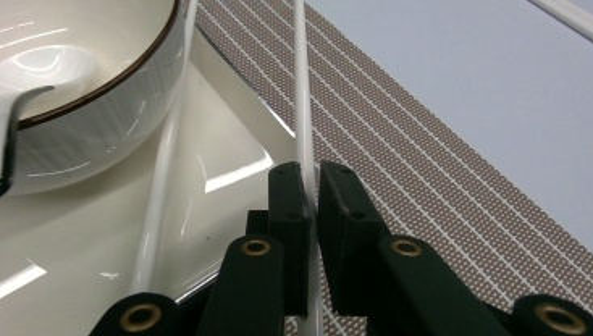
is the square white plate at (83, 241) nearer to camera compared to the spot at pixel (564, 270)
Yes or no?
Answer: Yes.
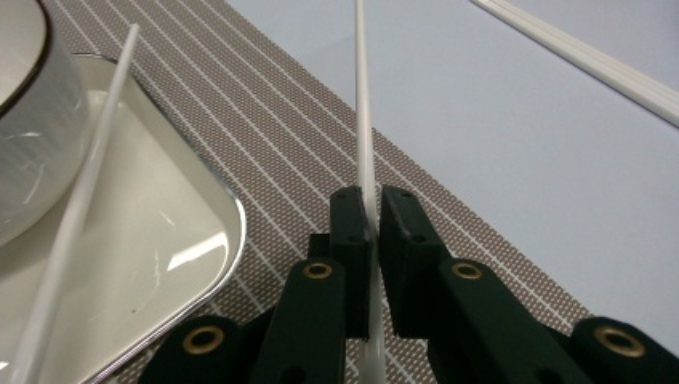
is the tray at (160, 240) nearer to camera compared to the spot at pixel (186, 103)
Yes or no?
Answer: Yes.
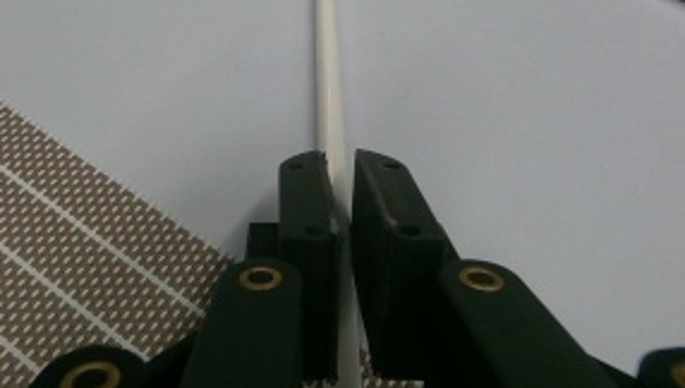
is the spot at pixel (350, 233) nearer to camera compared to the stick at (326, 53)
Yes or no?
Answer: Yes.
